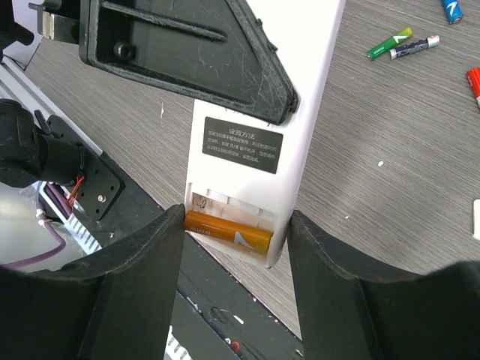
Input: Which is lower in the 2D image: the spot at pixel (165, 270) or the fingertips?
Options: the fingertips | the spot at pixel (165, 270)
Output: the spot at pixel (165, 270)
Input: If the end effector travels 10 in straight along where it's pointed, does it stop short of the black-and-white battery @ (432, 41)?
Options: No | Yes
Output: No
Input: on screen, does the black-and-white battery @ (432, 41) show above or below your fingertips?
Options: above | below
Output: above
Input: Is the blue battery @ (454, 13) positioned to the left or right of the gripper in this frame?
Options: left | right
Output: right
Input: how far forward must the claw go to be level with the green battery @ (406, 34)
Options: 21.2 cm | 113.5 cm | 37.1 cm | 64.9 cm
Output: 21.2 cm
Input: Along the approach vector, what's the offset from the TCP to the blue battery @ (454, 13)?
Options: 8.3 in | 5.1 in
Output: 8.3 in
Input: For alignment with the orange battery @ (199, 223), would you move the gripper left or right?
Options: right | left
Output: left
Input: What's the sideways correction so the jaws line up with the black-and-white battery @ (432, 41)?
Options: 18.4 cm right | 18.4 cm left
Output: 18.4 cm right
